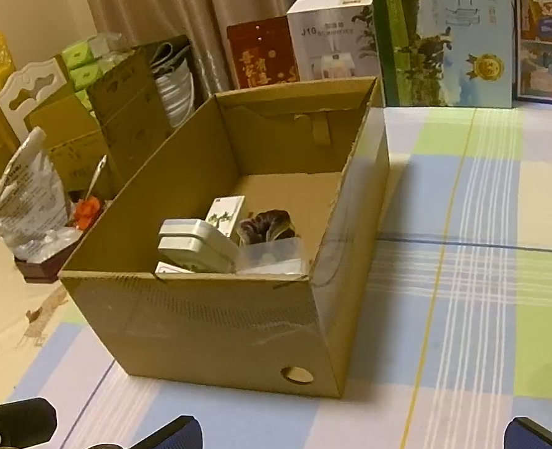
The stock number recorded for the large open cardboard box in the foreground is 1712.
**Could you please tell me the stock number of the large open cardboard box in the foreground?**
The stock number of that cardboard box is 1712.

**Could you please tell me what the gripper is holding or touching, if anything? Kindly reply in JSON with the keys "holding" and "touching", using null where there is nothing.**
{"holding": null, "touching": null}

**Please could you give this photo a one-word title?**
Box

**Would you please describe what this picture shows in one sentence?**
An open cardboard box with a few small items inside stands on a checked cloth in pastel colours, with more boxes and household items in the background and dark gripper parts along the bottom edge.

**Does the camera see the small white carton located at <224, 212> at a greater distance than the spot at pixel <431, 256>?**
yes

